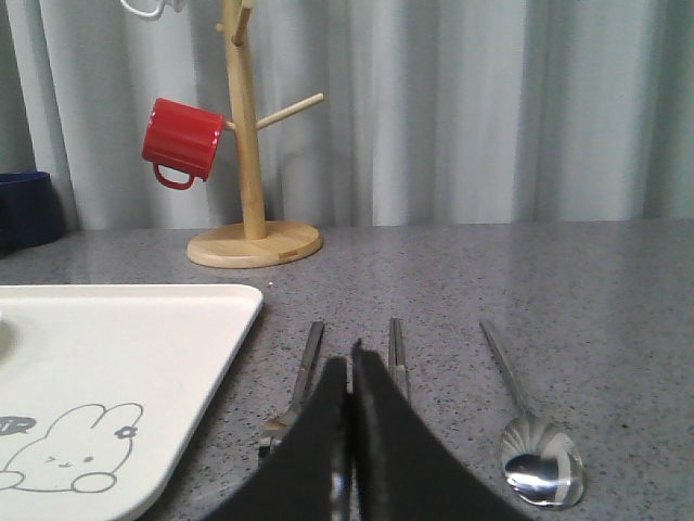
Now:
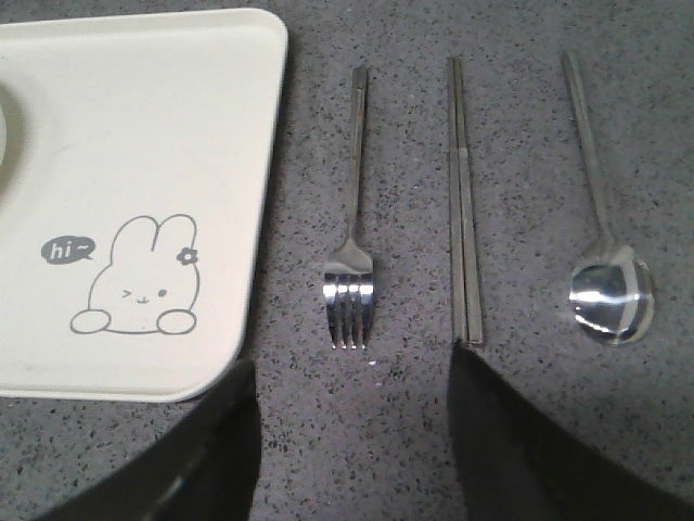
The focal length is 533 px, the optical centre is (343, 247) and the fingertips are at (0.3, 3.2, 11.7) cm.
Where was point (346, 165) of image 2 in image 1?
[296, 376]
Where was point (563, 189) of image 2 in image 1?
[489, 396]
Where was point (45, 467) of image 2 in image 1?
out of view
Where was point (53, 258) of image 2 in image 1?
out of view
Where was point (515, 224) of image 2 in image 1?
[448, 417]
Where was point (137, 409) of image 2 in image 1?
out of view
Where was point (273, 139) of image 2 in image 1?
[233, 357]
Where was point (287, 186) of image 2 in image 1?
[240, 388]
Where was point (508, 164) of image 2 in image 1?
[440, 379]
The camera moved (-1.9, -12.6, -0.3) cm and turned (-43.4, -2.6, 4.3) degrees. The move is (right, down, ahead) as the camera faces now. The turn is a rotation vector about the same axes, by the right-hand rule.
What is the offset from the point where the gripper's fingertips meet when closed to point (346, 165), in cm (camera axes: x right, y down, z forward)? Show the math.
Same point in image 1: (296, 376)
Lens distortion: small
Without the rotation = (296, 376) rotated by (43.4, 2.6, -4.3) degrees = (311, -55)
Parallax in y = -55 − 165 = -220 px
Pixels from centre = -55 − 247 = -302 px
Depth = (focal length × move down − pixels from centre × move ahead) / parallax = (533 × (-12.6) − (-302) × (-0.3)) / (-220) = (-6715.8 − 90.6) / (-220) = -6806.4 / (-220) = 30.9 cm
Right of the camera = (x − centre x) × depth / focal length = (346 − 343) × 30.9 / 533 = 0.2 cm
Down from the camera = (y − centre y) × depth / focal length = (165 − 247) × 30.9 / 533 = -4.8 cm
Offset = (right, down, depth) − fingertips = (0.2, -4.8, 30.9) − (0.3, 3.2, 11.7) = (-0.1, -8.0, 19.2) cm
Between the fingers? no
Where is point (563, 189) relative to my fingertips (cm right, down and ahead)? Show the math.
Same point in image 1: (489, 396)
Lens distortion: small
Without the rotation = (489, 396) rotated by (43.4, 2.6, -4.3) degrees = (527, -49)
Parallax in y = -49 − 189 = -238 px
Pixels from centre = -49 − 247 = -296 px
Depth = (focal length × move down − pixels from centre × move ahead) / parallax = (533 × (-12.6) − (-296) × (-0.3)) / (-238) = (-6715.8 − 88.8) / (-238) = -6804.6 / (-238) = 28.6 cm
Right of the camera = (x − centre x) × depth / focal length = (563 − 343) × 28.6 / 533 = 11.8 cm
Down from the camera = (y − centre y) × depth / focal length = (189 − 247) × 28.6 / 533 = -3.1 cm
Offset = (right, down, depth) − fingertips = (11.8, -3.1, 28.6) − (0.3, 3.2, 11.7) = (11.5, -6.3, 16.9) cm
Between the fingers? no
